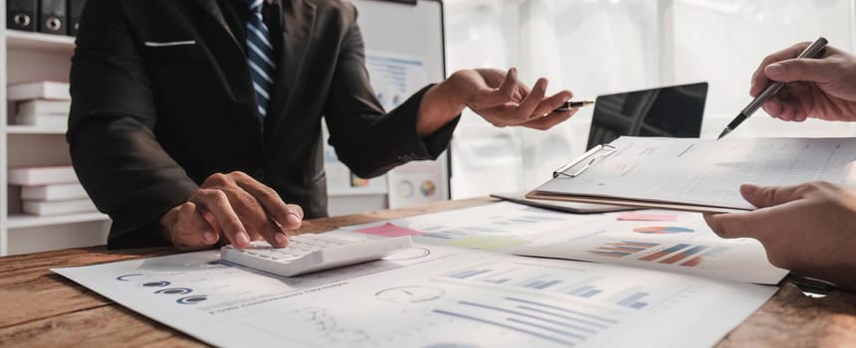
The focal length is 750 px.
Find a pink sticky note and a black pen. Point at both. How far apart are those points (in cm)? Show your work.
Pink sticky note: pixel (389, 231), depth ~ 70.9 cm
Black pen: pixel (771, 88), depth ~ 67.3 cm
Offset across the image ~ 37.0 cm
Depth offset = 70.9 - 67.3 = 3.6 cm
Straight-line distance = sqrt(offset across the image**2 + depth offset**2) = sqrt(37.0**2 + 3.6**2) = 37.2 cm
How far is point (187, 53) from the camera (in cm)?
89.2
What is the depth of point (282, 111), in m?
0.96
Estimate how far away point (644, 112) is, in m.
1.05
